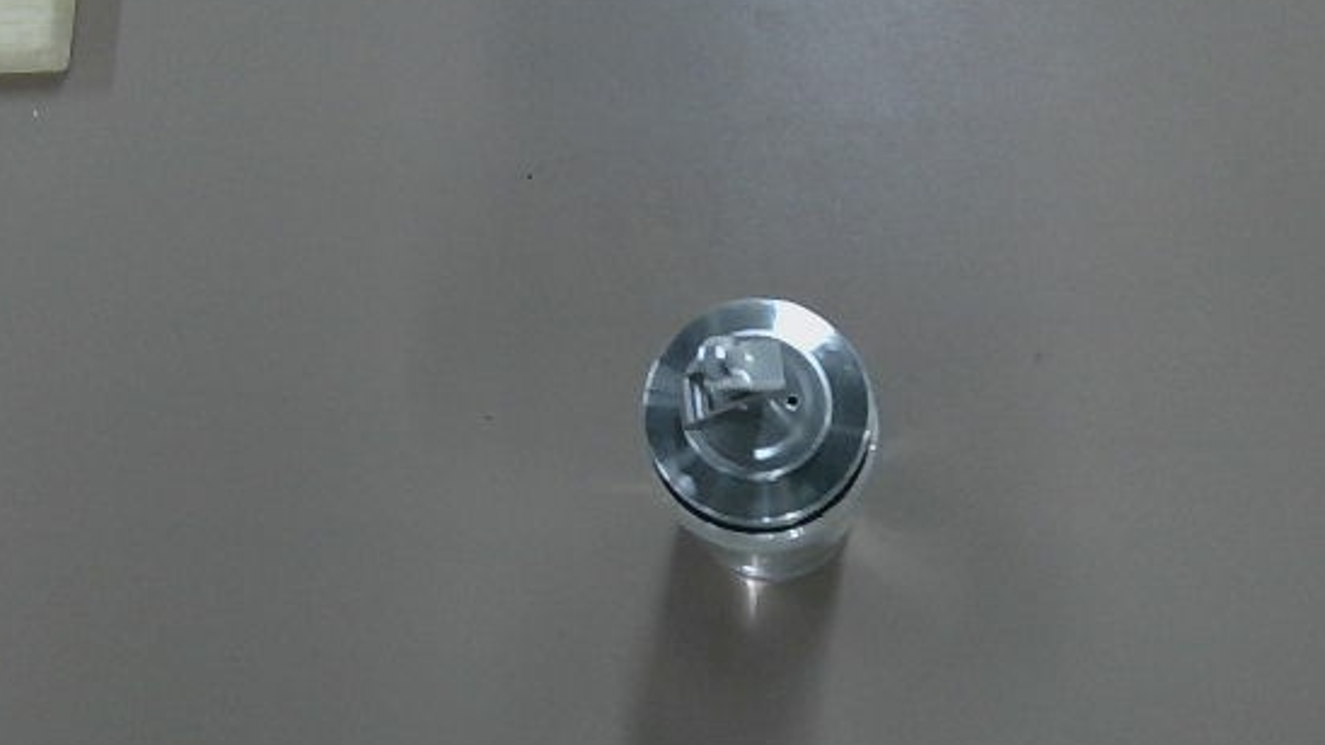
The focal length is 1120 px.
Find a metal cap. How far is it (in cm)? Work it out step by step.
Location: (758, 397)
Opposite edges: (677, 498), (841, 334)
Size in the image = √((841 − 677)² + (498 − 334)²) = 232 px
Physical size ≈ 5.1 cm
Depth = focal length × physical size / size in the image = 1120 × 5.1 / 232 = 24.6 cm
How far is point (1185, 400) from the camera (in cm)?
39.9
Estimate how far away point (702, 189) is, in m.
0.425
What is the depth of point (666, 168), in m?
0.428
